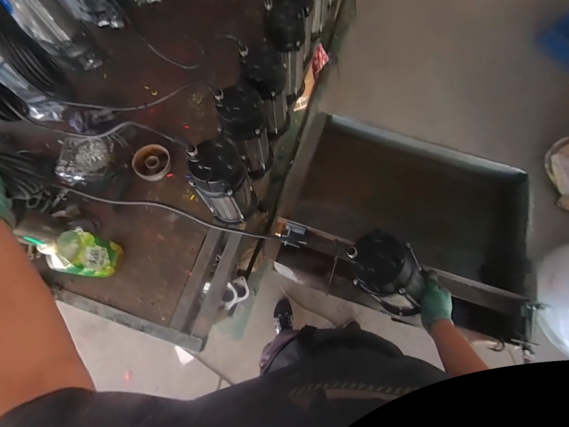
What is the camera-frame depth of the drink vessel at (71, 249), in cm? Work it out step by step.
Edge pixels: (21, 239), (119, 259)
Physical size across the line of sight ≈ 25.4 cm
Size in the image = √((119 − 21)² + (259 − 239)²) = 100 px
Focal length ≈ 250 px
Depth = focal length × physical size ÷ size in the image = 250 × 25.4 ÷ 100 = 63.5 cm
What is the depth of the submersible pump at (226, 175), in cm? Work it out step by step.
Edge pixels: (198, 144), (247, 219)
Physical size across the line of sight ≈ 23.6 cm
Size in the image = √((247 − 198)² + (219 − 144)²) = 90 px
Depth = focal length × physical size ÷ size in the image = 250 × 23.6 ÷ 90 = 65.6 cm
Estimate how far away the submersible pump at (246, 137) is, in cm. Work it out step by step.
Edge pixels: (233, 85), (256, 178)
Physical size across the line of sight ≈ 27.1 cm
Size in the image = √((256 − 233)² + (178 − 85)²) = 96 px
Depth = focal length × physical size ÷ size in the image = 250 × 27.1 ÷ 96 = 70.6 cm
